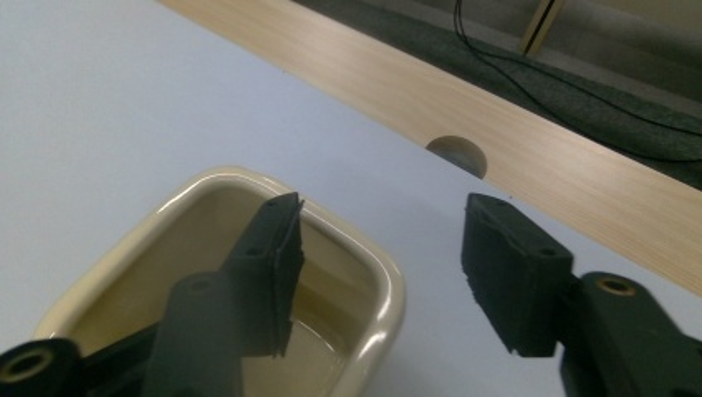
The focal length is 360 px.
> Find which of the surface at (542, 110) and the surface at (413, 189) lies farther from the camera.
The surface at (542, 110)
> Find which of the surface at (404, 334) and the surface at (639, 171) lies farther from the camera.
The surface at (639, 171)
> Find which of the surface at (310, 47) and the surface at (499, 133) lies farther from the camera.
The surface at (310, 47)
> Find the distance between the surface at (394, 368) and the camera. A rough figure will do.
~19 centimetres
